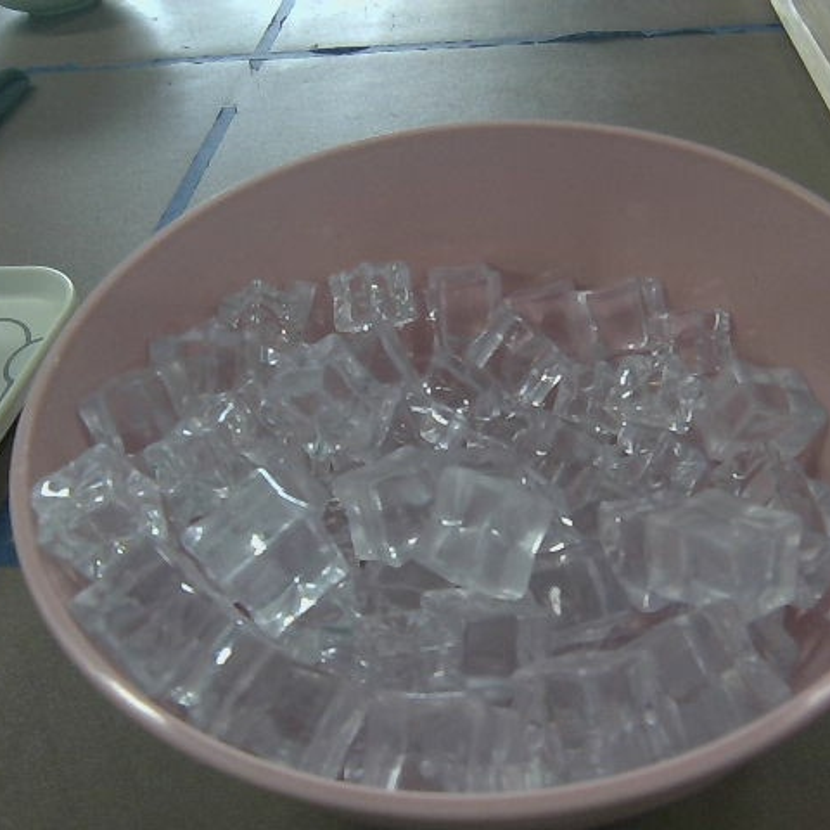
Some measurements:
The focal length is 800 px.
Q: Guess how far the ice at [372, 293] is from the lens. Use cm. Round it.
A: Somewhere near 24 centimetres.
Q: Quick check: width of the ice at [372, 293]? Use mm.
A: It's about 24 millimetres across.
